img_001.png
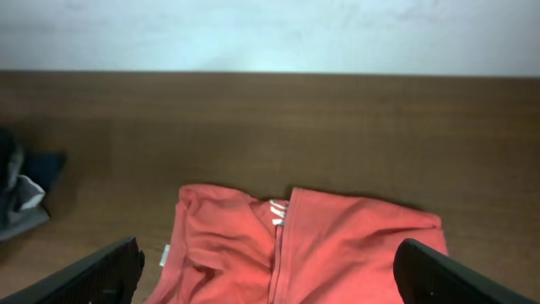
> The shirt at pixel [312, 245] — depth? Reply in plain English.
The shirt at pixel [312, 245] is at a depth of 39.7 centimeters.
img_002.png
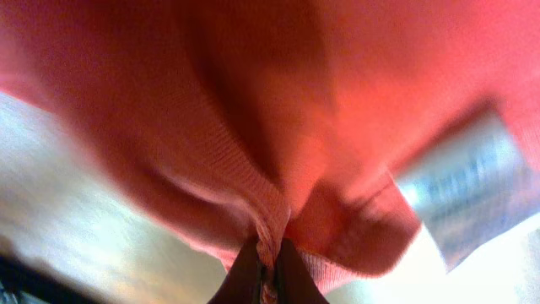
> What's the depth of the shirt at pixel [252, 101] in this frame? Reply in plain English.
The depth of the shirt at pixel [252, 101] is 12.1 centimeters.
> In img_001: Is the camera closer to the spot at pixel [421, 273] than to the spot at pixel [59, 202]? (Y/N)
Y.
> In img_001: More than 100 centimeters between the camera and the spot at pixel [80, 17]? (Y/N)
N.
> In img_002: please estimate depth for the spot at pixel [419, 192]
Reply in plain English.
The range from the camera to the spot at pixel [419, 192] is 13.1 centimeters.
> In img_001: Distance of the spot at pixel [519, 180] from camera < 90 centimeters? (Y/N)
Y.
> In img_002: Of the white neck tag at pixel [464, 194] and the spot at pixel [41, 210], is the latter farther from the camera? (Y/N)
Y.
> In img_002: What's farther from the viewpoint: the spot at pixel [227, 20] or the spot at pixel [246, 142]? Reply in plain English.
In terms of distance to the camera, between the spot at pixel [227, 20] and the spot at pixel [246, 142] the larger belongs to the spot at pixel [246, 142].
